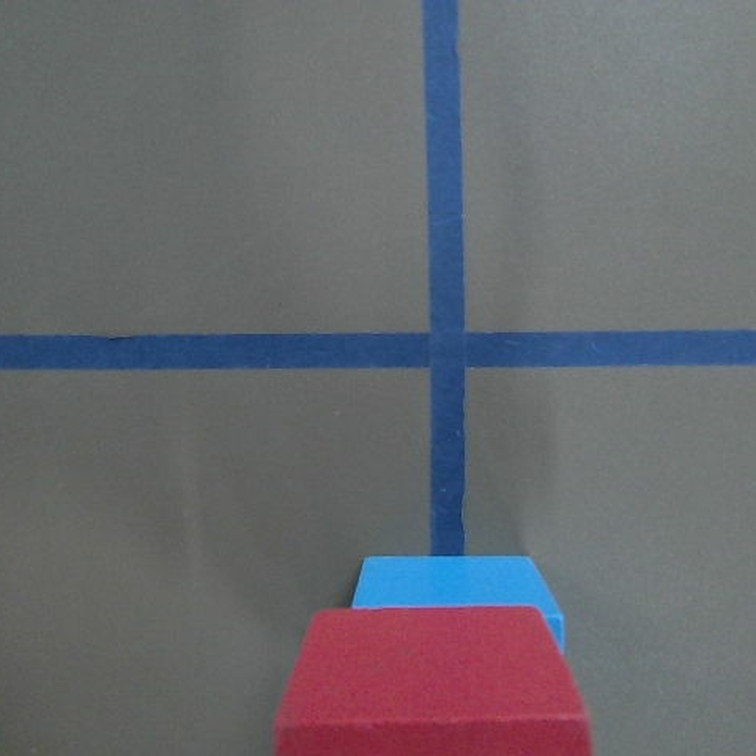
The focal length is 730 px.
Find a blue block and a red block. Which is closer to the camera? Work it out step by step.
Blue block: pixel (392, 581), depth ≈ 19.5 cm
Red block: pixel (476, 681), depth ≈ 12.9 cm
Compare the depths: 12.9 < 19.5
Closer: red block
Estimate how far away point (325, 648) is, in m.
0.142
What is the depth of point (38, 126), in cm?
20.9
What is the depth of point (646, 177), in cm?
20.6
